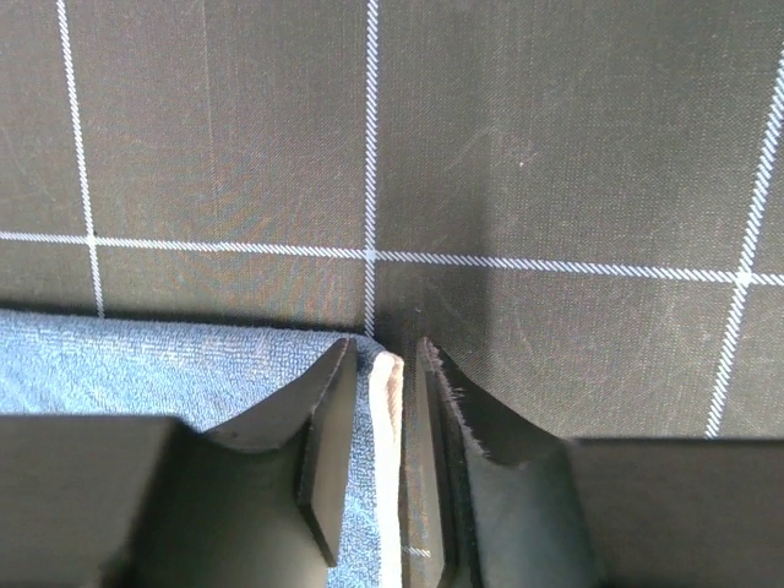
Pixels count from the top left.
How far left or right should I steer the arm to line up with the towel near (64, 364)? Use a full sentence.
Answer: The left/right gap between the gripper fingers and the towel measures 0.119 metres to the left.
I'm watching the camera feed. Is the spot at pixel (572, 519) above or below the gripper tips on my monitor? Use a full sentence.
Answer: The spot at pixel (572, 519) appears below the gripper tips in the picture.
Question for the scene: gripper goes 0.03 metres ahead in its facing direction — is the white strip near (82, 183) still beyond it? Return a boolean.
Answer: True
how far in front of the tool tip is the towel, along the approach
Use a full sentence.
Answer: The gripper's remaining advance to be level with the towel is 0.010 metres.
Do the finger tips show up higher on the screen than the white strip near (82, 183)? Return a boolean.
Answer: False.
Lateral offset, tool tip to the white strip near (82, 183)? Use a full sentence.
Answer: The sideways correction needed to align the end effector with the white strip near (82, 183) is 0.110 metres to the left.
